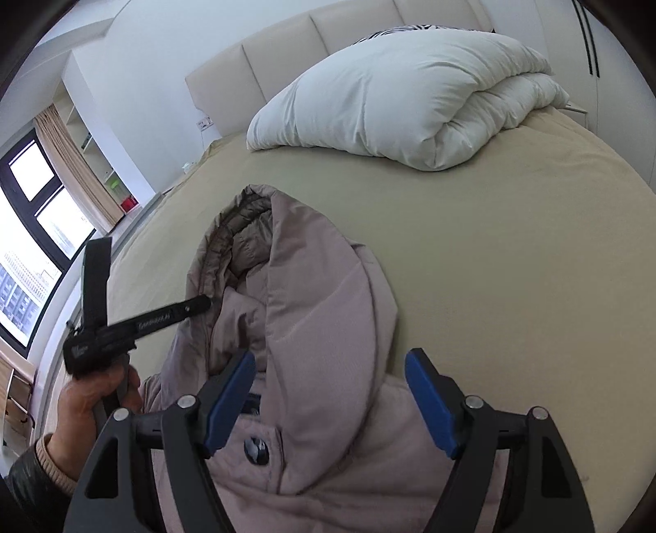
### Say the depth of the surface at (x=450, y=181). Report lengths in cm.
32.2

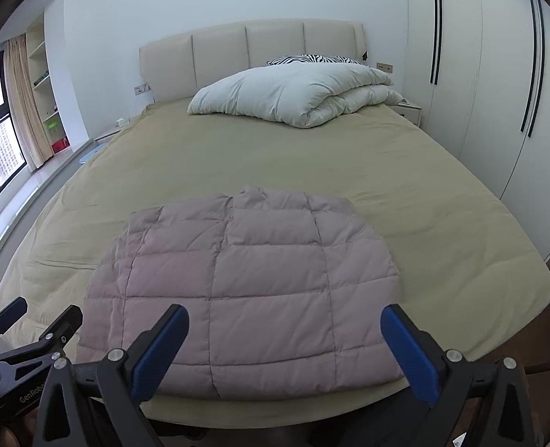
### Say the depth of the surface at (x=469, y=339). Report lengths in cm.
22.5

